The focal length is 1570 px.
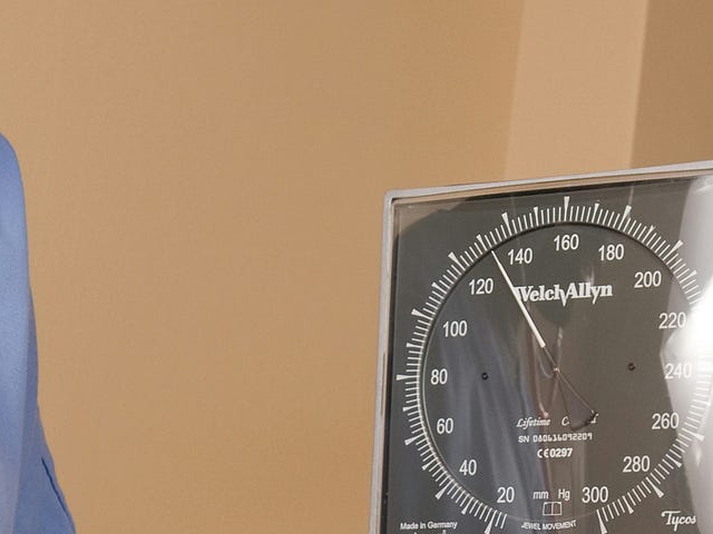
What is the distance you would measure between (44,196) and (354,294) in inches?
19.1

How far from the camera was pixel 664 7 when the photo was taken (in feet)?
6.46

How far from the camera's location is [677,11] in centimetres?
199

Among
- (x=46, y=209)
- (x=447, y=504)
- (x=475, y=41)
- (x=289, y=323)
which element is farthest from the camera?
(x=475, y=41)

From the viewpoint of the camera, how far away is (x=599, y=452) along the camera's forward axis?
0.95 meters

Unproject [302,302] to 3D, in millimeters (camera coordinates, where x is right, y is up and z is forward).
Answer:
(-58, -38, 1693)

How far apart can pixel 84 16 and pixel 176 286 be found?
0.27m

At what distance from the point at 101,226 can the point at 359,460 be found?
1.55ft

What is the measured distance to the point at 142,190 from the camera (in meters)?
1.48

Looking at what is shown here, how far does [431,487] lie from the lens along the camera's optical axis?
990 millimetres

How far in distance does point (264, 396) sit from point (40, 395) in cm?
32

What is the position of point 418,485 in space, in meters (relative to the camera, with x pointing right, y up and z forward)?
(0.04, -0.14, 0.99)

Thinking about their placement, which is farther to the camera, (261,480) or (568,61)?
(568,61)

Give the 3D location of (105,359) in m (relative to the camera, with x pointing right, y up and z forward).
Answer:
(-0.23, -0.08, 1.42)

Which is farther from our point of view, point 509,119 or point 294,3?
point 509,119

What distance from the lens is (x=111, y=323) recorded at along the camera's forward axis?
4.71 feet

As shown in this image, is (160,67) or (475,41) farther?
(475,41)

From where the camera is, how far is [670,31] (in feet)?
6.51

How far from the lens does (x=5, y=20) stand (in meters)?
1.35

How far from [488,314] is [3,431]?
0.32 m

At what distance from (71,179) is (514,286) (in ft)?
1.80

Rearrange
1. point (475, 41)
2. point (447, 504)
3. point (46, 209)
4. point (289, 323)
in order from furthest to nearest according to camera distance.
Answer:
point (475, 41) → point (289, 323) → point (46, 209) → point (447, 504)

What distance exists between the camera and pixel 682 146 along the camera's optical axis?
2.01 metres
